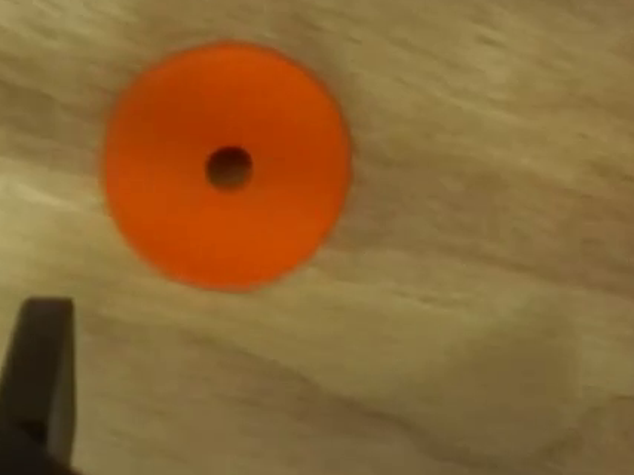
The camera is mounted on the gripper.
Q1. width of the orange disc at (x=230, y=147)?
A1. about 0.036m

